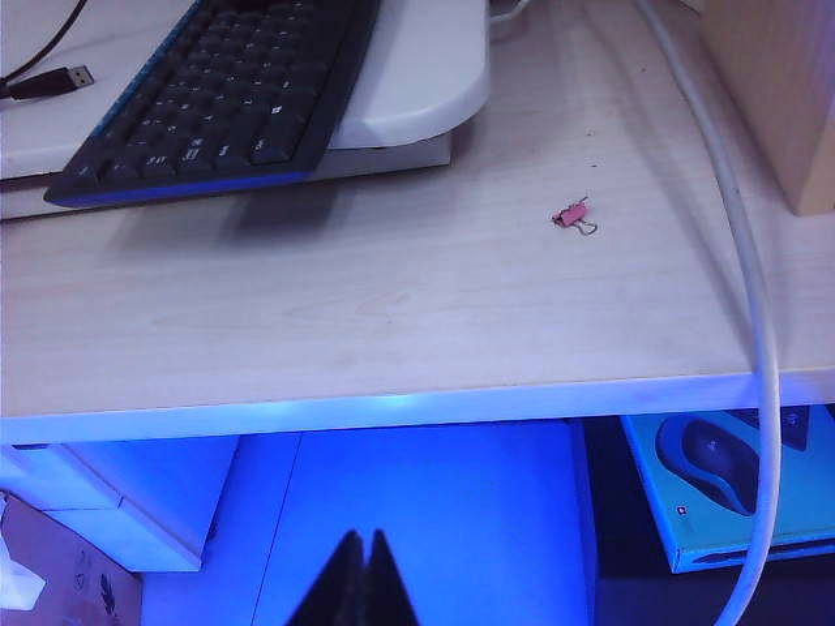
So, the free silver-tipped USB plug located at (59, 80) or the pink binder clip located at (570, 214), which would you say is farther from the gripper's fingertips? free silver-tipped USB plug
If the robot picked up the black-and-blue keyboard located at (209, 104), which horizontal direction would it need to carry it to reach the pink binder clip located at (570, 214)? right
Should the pink binder clip located at (570, 214) go down or up in the frame in order to reach the black-and-blue keyboard located at (209, 104)? up
Suppose the gripper extends 0.4 m forward. Do the fingertips end up beyond the point level with the black-and-blue keyboard located at (209, 104)? (Y/N) Y
